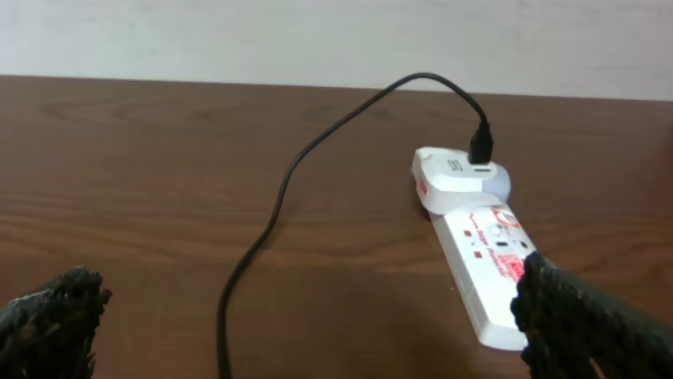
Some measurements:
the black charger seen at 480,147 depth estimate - 34 centimeters.
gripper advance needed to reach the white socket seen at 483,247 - 18 centimeters.
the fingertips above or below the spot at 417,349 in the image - Above.
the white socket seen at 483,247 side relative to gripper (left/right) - Right.
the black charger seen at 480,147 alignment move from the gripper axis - Right: 15 centimeters, then down: 7 centimeters.
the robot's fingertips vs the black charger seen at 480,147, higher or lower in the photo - Lower.
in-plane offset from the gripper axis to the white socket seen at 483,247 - Right: 14 centimeters, then down: 12 centimeters.
